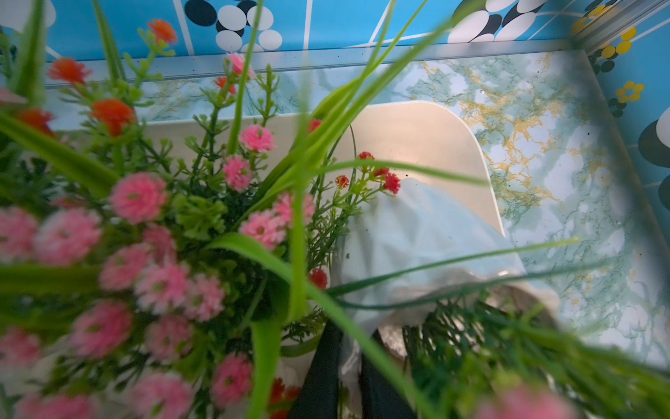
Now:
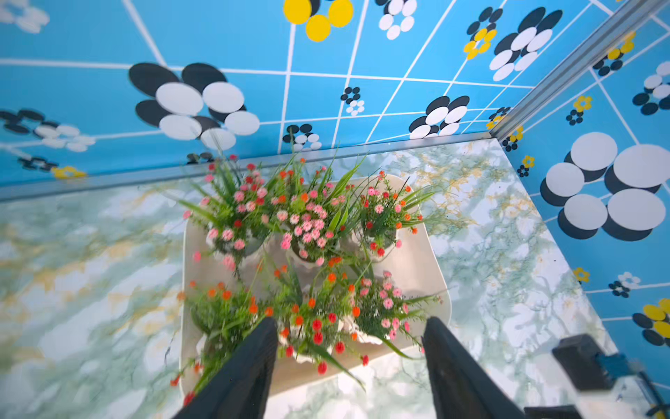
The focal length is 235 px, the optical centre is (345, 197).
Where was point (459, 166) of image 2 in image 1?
[529, 94]
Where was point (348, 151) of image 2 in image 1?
[336, 57]
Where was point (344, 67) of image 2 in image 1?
out of view
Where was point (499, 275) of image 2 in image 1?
[583, 285]
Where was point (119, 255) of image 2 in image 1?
out of view
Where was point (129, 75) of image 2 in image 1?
out of view
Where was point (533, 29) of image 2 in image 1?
out of view
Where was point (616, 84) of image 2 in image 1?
out of view
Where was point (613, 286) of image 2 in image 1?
out of view
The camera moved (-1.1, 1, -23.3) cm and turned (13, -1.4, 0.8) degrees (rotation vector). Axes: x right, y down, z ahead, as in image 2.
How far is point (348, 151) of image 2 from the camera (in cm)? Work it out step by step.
Same point in image 1: (336, 57)
Lens distortion: small, but non-square pixels can throw off triangulation
Depth by eye ≈ 53.9 cm
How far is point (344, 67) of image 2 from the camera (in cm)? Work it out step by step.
Same point in image 1: out of view, so can't triangulate
Depth by eye ≈ 37.0 cm
